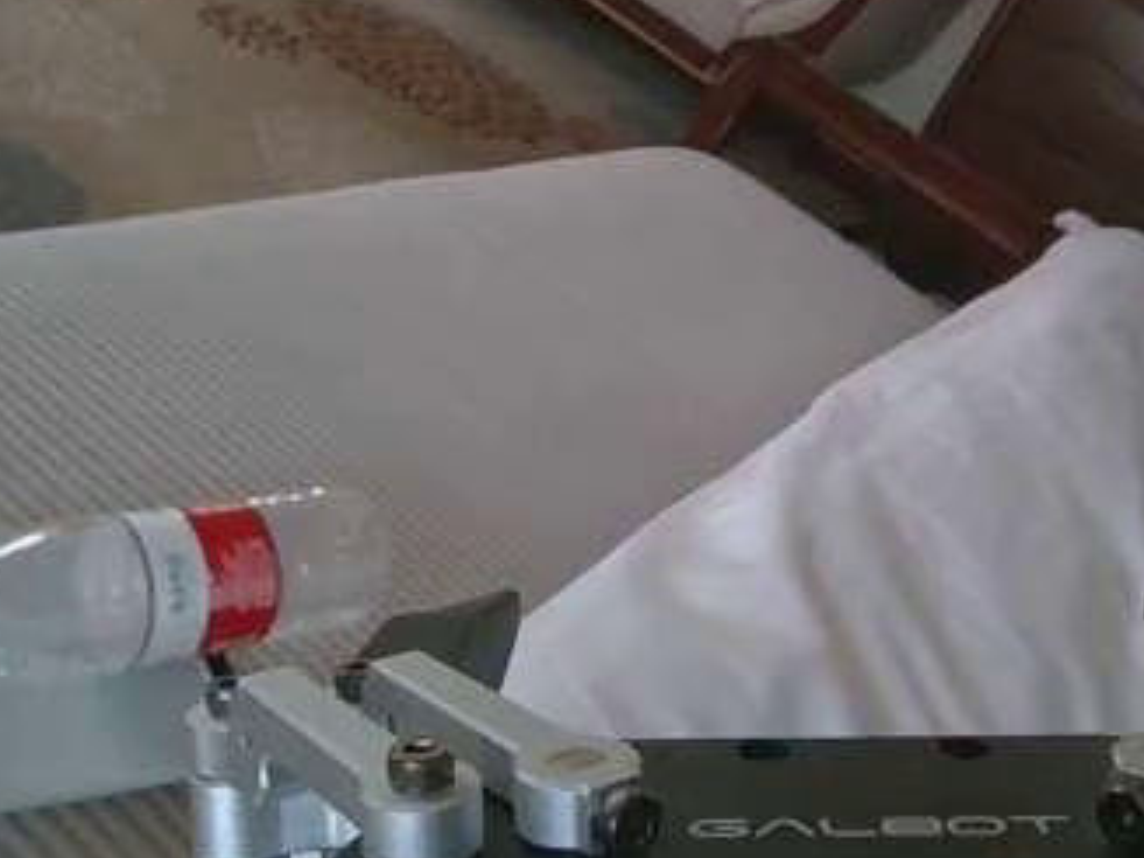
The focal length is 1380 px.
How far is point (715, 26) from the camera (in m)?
3.122
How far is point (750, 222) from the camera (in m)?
1.527
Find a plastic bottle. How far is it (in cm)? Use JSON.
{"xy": [92, 597], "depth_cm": 51.9}
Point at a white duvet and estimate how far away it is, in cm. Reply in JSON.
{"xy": [932, 562], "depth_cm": 63.4}
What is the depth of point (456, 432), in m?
0.855
